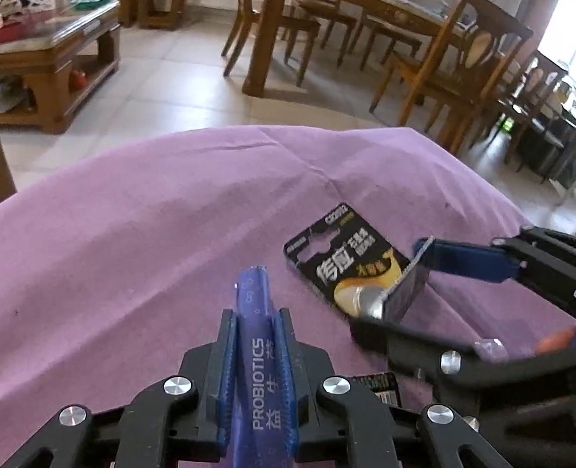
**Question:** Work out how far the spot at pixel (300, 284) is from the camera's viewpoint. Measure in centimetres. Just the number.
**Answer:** 15.2

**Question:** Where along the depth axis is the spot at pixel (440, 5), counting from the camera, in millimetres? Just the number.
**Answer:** 2402

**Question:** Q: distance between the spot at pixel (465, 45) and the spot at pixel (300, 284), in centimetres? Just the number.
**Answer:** 162.2

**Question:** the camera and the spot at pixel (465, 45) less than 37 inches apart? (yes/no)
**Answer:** No.

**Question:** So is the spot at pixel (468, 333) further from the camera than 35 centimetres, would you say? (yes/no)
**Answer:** No.

